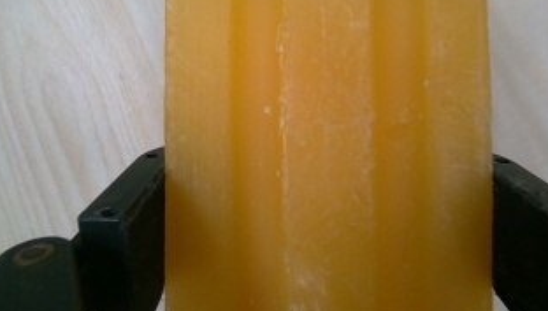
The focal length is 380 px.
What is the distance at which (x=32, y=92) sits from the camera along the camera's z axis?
0.135m

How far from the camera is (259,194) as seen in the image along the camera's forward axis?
7.9 centimetres

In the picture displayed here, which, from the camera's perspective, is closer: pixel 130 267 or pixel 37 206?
pixel 130 267

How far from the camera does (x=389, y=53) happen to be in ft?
0.259

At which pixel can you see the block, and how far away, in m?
[327, 159], 0.078 m

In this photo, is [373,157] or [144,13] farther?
[144,13]

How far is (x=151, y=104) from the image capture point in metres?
0.135

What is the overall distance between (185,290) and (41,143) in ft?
0.296

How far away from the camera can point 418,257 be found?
78 mm

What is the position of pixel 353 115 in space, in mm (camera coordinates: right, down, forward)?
(16, -8, 78)

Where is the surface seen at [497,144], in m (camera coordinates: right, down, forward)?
(0.081, -0.004, 0.136)

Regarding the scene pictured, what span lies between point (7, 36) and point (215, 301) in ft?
0.401

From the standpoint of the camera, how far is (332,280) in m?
0.078

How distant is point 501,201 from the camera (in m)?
0.077

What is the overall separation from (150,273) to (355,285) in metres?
0.041

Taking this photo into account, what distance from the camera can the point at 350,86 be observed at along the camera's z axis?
0.078m

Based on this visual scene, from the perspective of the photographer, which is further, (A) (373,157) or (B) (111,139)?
(B) (111,139)

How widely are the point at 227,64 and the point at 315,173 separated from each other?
29 millimetres
